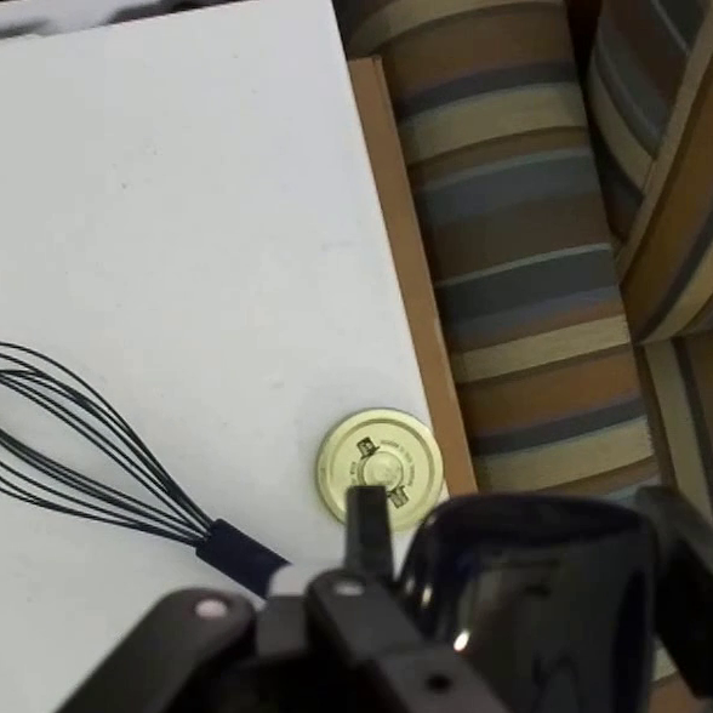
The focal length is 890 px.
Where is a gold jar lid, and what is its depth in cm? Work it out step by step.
Position in the image: (381, 446)
Opposite edges: (317, 457), (442, 478)
Span in pixels = √((442 − 317)² + (478 − 457)²) = 127 px
True span ≈ 6.7 cm
Depth = focal length × true span ÷ span in pixels = 890 × 6.7 ÷ 127 = 47.0 cm
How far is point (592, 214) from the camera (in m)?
0.55
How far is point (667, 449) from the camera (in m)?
0.77
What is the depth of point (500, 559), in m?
0.15
